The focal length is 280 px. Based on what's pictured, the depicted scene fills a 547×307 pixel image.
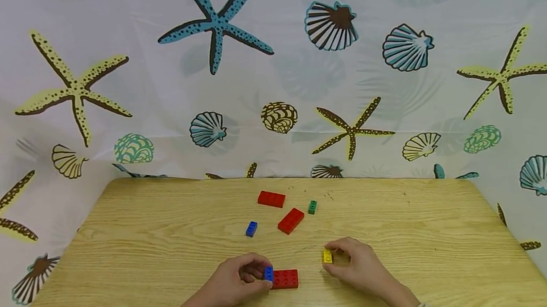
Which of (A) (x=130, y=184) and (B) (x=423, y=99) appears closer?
(B) (x=423, y=99)

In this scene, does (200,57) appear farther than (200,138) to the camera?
No

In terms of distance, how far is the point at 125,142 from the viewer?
2.103 feet

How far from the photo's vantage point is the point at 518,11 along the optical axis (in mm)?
460

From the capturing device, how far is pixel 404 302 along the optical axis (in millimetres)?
449

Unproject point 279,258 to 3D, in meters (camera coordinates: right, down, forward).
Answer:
(0.015, 0.243, 0.611)

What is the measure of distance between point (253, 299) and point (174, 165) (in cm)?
40.5

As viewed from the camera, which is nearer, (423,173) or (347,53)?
(347,53)

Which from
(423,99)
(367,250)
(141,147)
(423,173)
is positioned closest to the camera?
(367,250)

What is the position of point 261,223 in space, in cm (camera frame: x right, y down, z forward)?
(-2.6, 17.9, 67.6)

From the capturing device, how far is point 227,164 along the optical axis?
2.500 feet

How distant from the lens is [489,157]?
69.1cm

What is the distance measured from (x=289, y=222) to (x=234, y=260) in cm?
17.2

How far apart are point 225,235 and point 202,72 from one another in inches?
15.45

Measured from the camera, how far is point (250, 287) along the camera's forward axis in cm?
50.6

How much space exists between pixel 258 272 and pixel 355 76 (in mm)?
472

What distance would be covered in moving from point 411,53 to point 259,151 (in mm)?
424

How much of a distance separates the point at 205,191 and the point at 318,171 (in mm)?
306

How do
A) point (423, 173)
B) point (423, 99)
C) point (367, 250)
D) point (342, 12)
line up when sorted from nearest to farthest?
point (342, 12)
point (367, 250)
point (423, 99)
point (423, 173)

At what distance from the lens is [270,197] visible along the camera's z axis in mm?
718

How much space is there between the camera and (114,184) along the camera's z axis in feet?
2.572

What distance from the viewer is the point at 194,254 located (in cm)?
62.4

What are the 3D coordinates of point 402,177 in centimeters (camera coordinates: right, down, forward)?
(36.7, 7.5, 78.9)
